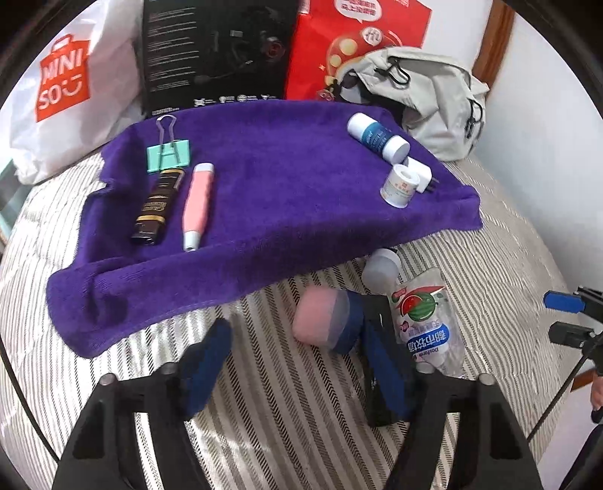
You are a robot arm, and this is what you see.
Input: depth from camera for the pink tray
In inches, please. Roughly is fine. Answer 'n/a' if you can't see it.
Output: n/a
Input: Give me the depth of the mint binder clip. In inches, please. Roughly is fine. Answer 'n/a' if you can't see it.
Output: 7 inches
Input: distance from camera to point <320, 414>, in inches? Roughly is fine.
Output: 4 inches
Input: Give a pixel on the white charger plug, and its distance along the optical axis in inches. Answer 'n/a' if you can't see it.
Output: <420, 174>, 8 inches
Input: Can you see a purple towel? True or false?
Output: true
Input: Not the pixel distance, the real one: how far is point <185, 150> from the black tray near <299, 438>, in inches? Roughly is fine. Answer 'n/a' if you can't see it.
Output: n/a
